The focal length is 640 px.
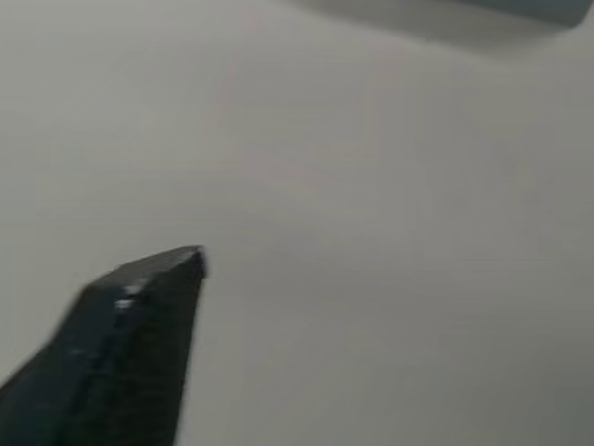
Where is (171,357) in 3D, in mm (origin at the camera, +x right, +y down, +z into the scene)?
(-16, 17, 84)

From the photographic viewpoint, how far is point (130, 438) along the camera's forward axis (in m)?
0.070

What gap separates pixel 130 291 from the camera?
0.248ft

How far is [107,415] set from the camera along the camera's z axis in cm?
6.5

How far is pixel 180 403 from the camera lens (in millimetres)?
88

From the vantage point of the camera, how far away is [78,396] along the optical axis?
0.203 feet

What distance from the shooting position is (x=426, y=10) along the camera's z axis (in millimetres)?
232

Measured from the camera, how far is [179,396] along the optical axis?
0.285 ft

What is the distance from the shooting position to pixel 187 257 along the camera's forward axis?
9.4cm

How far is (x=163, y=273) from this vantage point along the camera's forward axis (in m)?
0.084

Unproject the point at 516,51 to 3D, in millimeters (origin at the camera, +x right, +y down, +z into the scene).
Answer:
(77, -60, 220)

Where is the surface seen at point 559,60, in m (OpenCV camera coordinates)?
(0.090, -0.056, 0.216)
